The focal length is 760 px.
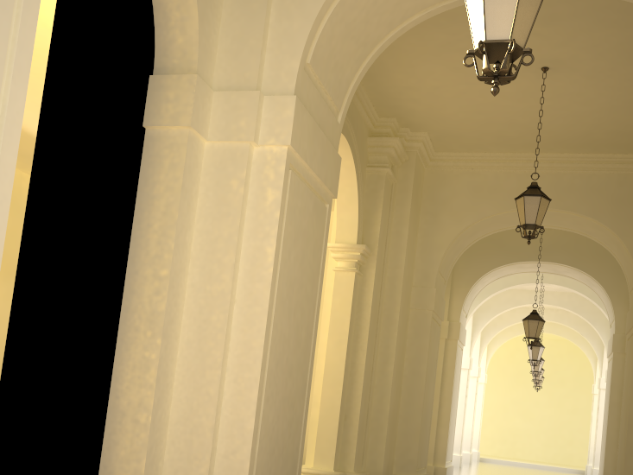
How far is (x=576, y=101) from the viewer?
12.0 metres

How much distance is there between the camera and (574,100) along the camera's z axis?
39.4 feet

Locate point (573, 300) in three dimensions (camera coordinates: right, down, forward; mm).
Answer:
(9087, 2238, 26605)

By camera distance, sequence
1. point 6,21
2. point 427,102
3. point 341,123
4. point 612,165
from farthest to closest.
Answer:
point 612,165, point 427,102, point 341,123, point 6,21

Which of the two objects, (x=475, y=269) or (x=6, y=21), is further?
(x=475, y=269)

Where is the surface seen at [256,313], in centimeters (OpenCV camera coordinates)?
(-49, 62, 615)

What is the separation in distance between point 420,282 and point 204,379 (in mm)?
8963

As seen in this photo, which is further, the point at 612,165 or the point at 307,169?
the point at 612,165

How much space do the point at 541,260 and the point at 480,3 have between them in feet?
48.5

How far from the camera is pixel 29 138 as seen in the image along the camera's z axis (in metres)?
17.3

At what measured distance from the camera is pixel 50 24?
1191 centimetres

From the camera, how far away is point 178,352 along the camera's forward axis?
6.15m

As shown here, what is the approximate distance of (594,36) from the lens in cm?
1017

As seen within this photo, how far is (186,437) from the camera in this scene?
5.95 m

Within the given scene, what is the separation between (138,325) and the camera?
598 centimetres

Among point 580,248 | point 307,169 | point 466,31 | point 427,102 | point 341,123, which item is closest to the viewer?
point 307,169

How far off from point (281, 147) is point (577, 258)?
13444 mm

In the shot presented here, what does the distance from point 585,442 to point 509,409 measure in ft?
13.4

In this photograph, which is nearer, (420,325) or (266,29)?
(266,29)

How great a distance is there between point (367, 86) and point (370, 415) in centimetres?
552

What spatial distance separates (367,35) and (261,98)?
1601mm

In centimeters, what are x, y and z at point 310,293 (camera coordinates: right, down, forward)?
(-6, 53, 716)

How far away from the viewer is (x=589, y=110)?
12266 millimetres
